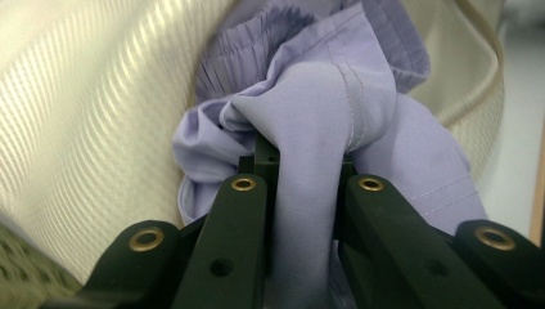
Less than 2 in between the lens and the lilac garment located at (309, 129)? Reply YES or NO.
=> NO
What's nearer the camera in this picture, the spot at pixel (352, 189) or the spot at pixel (440, 144)?
=> the spot at pixel (352, 189)
When you look at this photo, can you tell me which of the two, the spot at pixel (468, 88) or the spot at pixel (365, 142), is positioned farther away from the camera that took it?
=> the spot at pixel (468, 88)
What's the range from the camera to the spot at pixel (280, 291) in inches?
=> 3.1 in
Please determine how far apart the lilac garment located at (309, 129) and the spot at pixel (188, 68) are. [inches]
=> 2.3 in
Okay, the spot at pixel (188, 68) versus the spot at pixel (285, 108): which one's closer to the camera?
=> the spot at pixel (285, 108)
